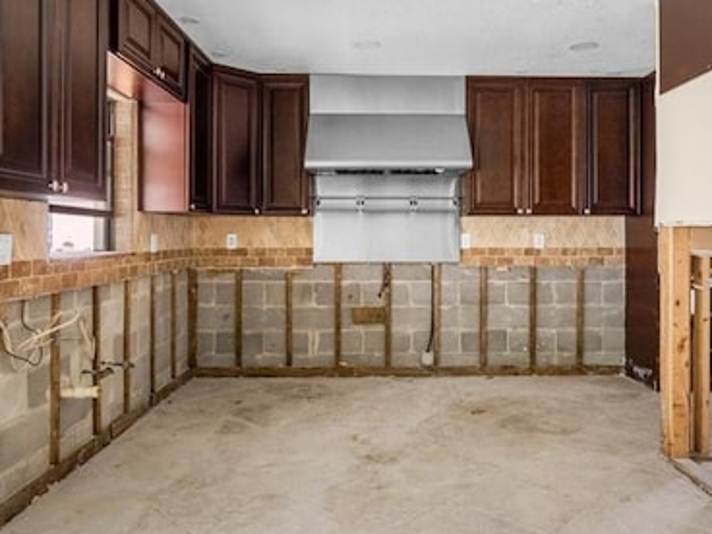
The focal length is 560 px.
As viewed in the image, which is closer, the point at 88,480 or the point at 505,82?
the point at 88,480

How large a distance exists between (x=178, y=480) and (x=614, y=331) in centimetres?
346

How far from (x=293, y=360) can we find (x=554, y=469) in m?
2.41

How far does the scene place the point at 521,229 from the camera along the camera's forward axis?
4535 millimetres

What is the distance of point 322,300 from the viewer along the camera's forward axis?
4627 mm

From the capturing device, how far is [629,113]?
4.11m

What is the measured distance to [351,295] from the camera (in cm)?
462

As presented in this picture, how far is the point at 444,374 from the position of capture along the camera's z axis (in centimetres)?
455

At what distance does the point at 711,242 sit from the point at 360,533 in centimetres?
226

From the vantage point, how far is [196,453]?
3.11 m

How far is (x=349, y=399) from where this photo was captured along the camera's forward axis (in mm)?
4027

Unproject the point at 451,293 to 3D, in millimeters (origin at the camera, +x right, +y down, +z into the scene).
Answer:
(802, 207, 4559)

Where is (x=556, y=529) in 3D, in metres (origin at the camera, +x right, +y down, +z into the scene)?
(0.80, 1.03, 2.21)

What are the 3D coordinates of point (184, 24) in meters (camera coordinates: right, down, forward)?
(-0.98, -1.42, 3.29)

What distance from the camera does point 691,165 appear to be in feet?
8.11

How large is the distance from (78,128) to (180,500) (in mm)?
1625

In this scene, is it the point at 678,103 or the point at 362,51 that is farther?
the point at 362,51

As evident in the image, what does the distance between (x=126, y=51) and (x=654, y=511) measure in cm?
310

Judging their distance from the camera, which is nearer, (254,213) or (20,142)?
(20,142)

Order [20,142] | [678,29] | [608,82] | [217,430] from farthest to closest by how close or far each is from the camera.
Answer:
[608,82]
[217,430]
[678,29]
[20,142]

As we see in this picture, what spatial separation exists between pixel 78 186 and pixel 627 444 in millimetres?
3016

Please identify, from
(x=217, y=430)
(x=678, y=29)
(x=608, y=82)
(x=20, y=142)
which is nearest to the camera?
(x=20, y=142)

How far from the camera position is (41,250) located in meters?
2.62
